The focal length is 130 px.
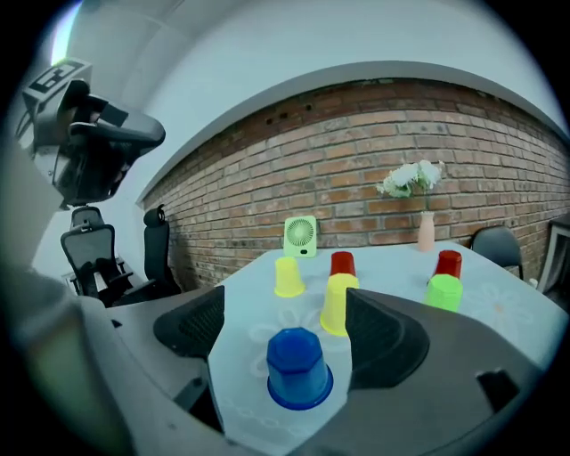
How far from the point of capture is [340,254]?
0.918 ft

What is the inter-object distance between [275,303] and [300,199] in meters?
0.404

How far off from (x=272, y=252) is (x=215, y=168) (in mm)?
601

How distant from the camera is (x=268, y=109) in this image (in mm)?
535

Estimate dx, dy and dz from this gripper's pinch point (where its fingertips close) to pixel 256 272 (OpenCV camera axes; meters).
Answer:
(-0.084, 0.103, 0.311)

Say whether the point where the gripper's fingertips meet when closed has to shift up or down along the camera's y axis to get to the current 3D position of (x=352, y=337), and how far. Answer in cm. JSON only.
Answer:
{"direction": "down", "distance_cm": 1.9}

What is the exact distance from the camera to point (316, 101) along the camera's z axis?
1.467 feet

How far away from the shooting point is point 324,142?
47.3 cm

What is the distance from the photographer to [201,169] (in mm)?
775

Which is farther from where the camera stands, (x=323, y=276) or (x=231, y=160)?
(x=231, y=160)

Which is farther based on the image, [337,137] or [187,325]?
[337,137]

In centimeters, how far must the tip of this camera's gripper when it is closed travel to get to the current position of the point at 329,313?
12.4

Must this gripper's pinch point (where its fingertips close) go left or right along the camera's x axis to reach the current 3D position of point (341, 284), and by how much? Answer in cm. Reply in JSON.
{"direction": "right", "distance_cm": 8.7}

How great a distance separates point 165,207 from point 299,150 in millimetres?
1411

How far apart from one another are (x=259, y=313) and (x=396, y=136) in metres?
0.693

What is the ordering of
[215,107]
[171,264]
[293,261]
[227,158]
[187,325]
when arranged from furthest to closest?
[171,264] > [227,158] > [215,107] > [293,261] > [187,325]

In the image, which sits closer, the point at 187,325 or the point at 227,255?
the point at 187,325

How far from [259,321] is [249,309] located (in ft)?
0.140

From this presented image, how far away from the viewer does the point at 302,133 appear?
0.499 metres

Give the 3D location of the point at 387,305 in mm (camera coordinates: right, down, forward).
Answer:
(49, 39, 50)

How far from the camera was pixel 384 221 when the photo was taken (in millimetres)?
431

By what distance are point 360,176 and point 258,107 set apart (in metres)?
0.536

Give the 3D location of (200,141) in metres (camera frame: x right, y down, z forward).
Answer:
(-0.503, -0.501, 0.652)

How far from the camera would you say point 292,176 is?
547 mm

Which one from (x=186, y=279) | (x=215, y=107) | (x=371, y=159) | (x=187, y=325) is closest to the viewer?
(x=187, y=325)

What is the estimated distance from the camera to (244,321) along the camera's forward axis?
209 mm

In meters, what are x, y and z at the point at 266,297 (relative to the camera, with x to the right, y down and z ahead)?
(-0.041, 0.164, 0.283)
